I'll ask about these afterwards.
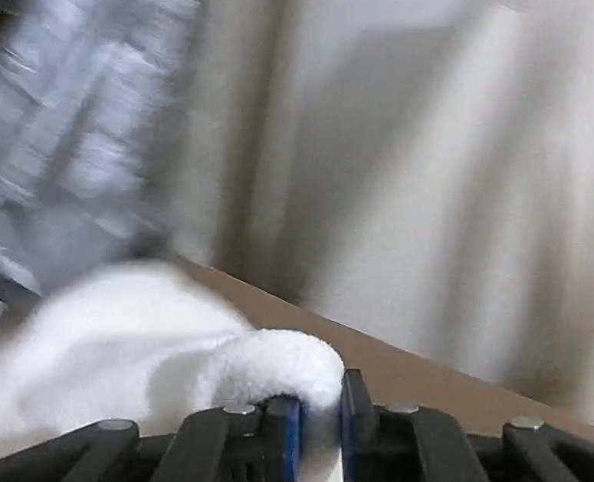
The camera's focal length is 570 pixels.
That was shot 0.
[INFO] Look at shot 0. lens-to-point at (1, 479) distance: 3.0 inches
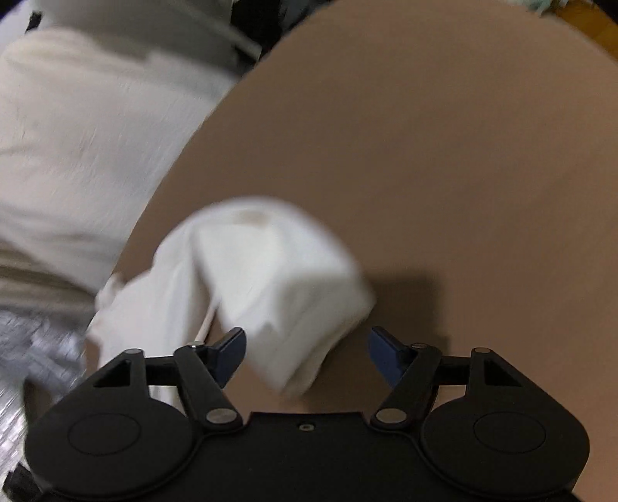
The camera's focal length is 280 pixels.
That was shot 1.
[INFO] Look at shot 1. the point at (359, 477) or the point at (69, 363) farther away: the point at (69, 363)
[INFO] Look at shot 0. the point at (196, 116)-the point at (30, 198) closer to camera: the point at (30, 198)
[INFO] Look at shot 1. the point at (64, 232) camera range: 20.9 inches
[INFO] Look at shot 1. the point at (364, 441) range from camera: 2.0 inches
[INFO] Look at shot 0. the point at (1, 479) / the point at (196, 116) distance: 35.3 inches
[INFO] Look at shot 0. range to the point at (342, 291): 32.0 inches
